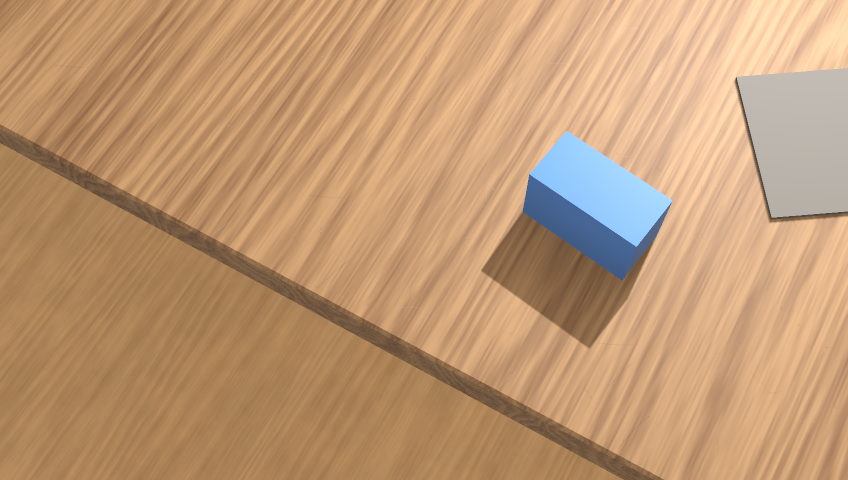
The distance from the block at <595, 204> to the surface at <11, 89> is 34.0 centimetres.
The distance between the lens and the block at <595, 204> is 53.0 centimetres.
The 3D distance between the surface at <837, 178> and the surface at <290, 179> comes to 30.0 centimetres.
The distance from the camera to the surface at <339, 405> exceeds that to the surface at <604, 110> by 56.3 centimetres.
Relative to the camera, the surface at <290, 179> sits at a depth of 58.6 centimetres.
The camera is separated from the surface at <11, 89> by 61.2 centimetres.
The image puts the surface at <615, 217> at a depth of 52.7 centimetres.
